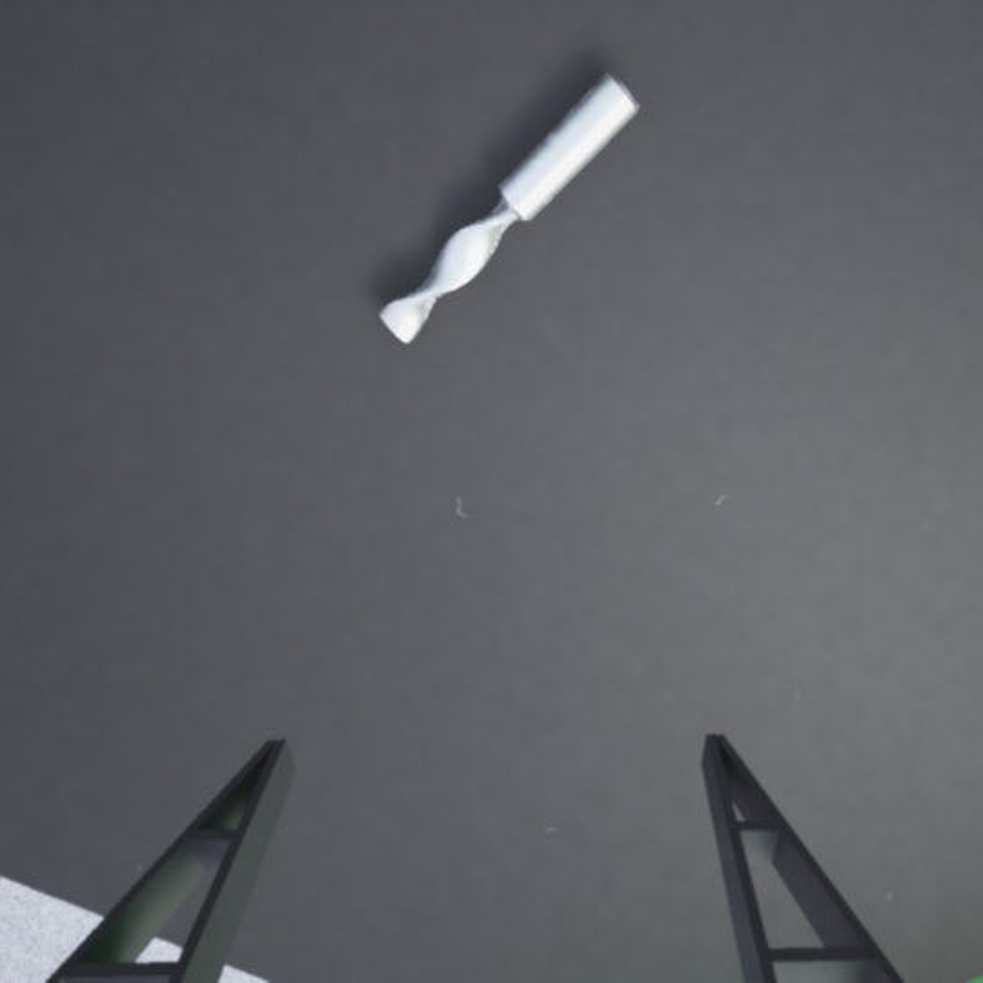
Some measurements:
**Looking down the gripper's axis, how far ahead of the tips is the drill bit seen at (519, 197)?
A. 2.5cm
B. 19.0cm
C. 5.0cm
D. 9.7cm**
D. 9.7cm

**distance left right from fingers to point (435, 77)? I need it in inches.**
Left: 0.6in

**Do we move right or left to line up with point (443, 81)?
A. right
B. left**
B. left

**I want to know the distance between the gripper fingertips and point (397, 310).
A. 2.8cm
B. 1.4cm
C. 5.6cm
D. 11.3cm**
D. 11.3cm

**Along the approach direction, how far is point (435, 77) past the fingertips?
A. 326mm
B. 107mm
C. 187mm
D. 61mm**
B. 107mm

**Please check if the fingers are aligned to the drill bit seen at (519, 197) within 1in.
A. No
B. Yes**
A. No

